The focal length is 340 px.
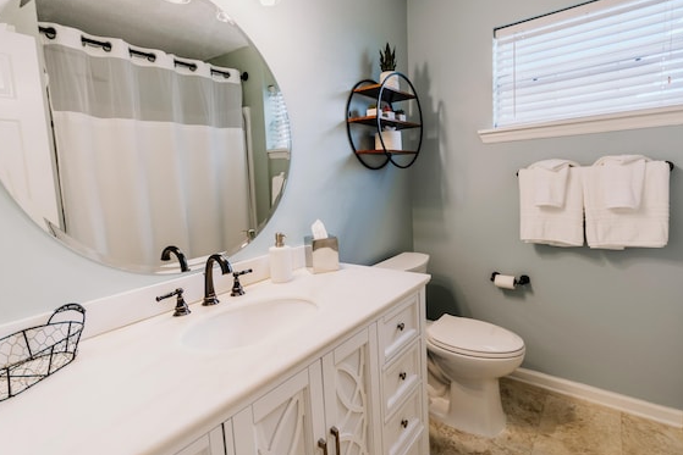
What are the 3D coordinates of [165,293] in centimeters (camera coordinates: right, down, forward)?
(-54, 20, 110)

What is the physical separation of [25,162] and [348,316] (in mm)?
888

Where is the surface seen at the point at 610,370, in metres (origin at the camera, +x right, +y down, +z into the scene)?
(1.41, 0.74, 1.77)

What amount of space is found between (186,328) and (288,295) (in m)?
0.33

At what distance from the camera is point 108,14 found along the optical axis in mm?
980

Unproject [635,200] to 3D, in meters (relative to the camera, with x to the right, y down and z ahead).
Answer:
(1.34, -0.12, 1.50)

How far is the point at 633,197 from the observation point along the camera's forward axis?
150cm

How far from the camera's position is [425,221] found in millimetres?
2302

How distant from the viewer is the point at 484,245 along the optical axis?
2.07 m

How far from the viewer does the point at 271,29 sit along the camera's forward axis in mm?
1390

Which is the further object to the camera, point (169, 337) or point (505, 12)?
point (505, 12)

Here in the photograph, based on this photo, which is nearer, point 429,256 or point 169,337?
point 169,337

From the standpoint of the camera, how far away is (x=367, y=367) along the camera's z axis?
1.04 m

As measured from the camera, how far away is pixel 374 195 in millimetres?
1994

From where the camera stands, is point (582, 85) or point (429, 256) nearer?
point (582, 85)

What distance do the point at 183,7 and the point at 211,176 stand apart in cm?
56

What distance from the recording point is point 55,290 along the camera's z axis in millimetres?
898

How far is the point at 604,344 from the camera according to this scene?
177 centimetres

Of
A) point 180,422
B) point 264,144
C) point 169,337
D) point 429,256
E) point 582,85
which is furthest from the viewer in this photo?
point 429,256

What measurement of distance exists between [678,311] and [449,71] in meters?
1.72

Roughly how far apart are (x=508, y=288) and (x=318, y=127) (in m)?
1.43

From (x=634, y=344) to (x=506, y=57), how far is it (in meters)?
1.67

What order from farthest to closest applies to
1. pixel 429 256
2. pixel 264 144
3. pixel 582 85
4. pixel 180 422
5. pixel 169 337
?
pixel 429 256, pixel 582 85, pixel 264 144, pixel 169 337, pixel 180 422
